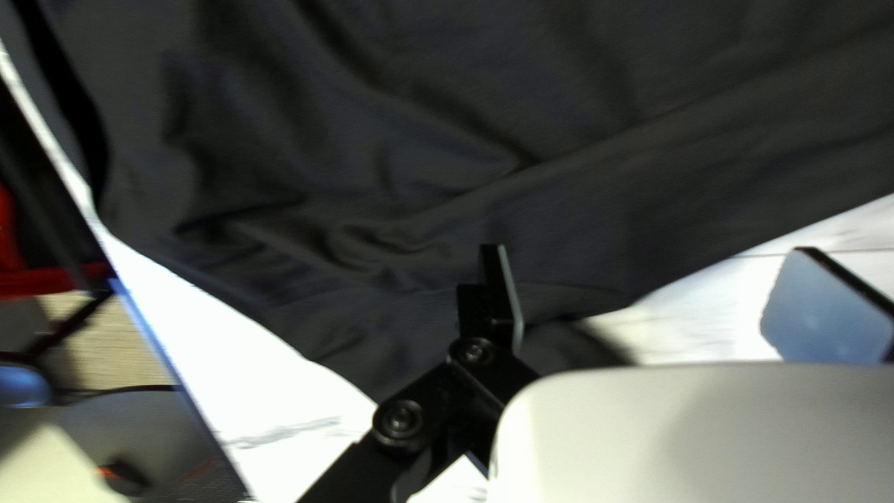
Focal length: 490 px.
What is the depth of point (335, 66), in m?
0.236
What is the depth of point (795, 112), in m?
0.198
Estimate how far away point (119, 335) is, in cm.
195.7
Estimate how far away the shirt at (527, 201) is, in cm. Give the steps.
True span: about 37.5 cm
Endpoints: (100, 201), (868, 201)
Span in pixels = 868 - 100 = 768 px
Distance from the camera = focal length * true span / span in pixels = 490 * 37.5 / 768 = 23.9 cm
